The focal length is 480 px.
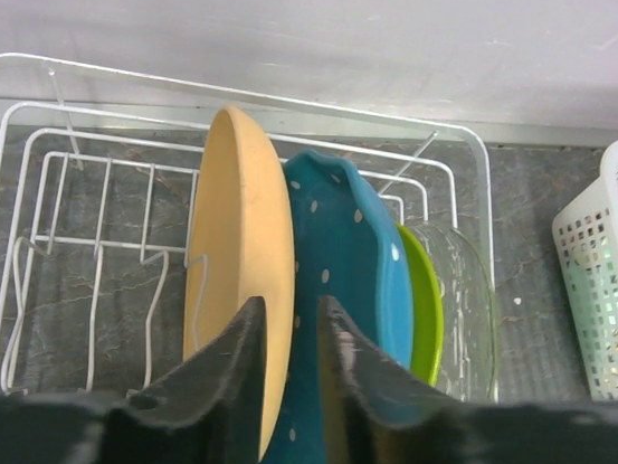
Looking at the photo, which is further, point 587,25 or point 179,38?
point 587,25

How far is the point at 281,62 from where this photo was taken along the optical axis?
1.218 ft

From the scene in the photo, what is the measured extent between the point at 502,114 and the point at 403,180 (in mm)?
178

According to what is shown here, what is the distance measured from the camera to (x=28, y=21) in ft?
0.993

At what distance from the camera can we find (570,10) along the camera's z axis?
13.62 inches

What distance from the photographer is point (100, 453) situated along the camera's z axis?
3.1cm

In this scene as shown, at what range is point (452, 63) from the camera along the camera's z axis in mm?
395

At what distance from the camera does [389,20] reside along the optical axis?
0.338 metres

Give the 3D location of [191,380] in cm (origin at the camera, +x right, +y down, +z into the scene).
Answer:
(-2.1, 2.6, 8.3)

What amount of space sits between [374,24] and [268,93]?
0.358 feet

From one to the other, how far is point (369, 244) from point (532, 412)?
0.585 feet

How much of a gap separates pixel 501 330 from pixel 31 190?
398 mm

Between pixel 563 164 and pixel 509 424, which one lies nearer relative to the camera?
pixel 509 424

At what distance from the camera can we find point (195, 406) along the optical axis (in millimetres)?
70

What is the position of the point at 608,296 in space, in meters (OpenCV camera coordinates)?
(0.240, 0.052, 0.389)

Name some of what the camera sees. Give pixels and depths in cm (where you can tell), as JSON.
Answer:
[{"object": "lime-green plate", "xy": [421, 302]}, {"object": "blue dotted plate", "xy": [345, 245], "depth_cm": 23.7}, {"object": "clear plate", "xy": [465, 290]}, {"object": "orange plate", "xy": [241, 223]}]

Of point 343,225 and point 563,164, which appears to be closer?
point 343,225

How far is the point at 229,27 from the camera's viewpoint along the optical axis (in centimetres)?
32.8
